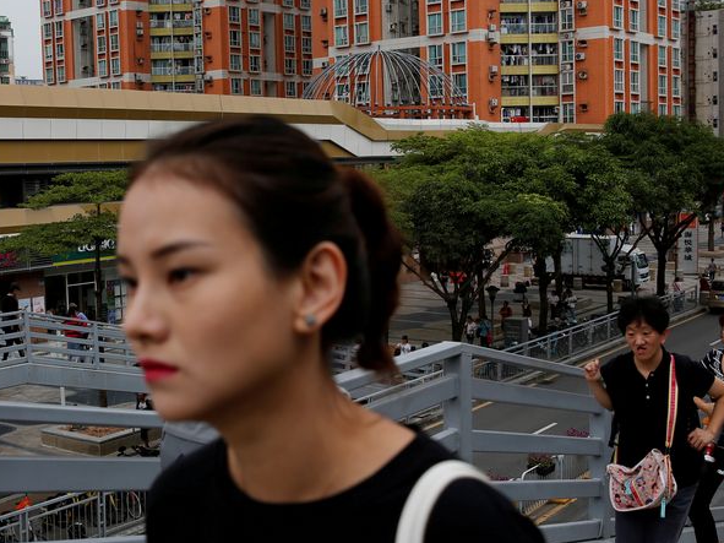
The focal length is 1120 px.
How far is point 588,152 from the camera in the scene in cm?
3220

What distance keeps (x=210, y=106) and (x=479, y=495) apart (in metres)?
40.4

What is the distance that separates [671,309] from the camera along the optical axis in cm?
3993

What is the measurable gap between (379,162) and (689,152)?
12188 millimetres

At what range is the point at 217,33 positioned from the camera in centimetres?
7767

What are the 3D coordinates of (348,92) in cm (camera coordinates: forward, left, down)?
(6481, 81, -1027)

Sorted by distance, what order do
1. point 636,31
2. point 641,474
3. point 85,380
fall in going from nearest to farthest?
point 641,474 → point 85,380 → point 636,31

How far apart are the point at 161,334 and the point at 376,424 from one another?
356 millimetres

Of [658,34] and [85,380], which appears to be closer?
[85,380]

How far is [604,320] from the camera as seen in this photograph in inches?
1306

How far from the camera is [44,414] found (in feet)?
9.54

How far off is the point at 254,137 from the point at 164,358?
32cm

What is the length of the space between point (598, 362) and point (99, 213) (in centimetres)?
2204

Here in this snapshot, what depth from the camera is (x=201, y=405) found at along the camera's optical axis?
4.73 feet

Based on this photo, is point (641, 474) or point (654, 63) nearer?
point (641, 474)

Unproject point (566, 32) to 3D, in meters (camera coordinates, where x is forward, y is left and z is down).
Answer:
(65.37, -11.65, -13.65)

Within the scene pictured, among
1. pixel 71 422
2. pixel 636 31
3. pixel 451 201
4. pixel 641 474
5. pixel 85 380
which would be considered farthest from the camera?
pixel 636 31

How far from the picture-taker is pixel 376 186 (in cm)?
169

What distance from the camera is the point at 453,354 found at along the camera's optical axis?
447 centimetres

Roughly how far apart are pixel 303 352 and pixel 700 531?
6.32m

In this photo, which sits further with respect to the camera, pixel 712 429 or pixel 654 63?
pixel 654 63

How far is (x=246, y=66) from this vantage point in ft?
260

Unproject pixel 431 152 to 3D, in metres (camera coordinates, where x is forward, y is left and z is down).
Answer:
(31.83, -1.95, -3.34)
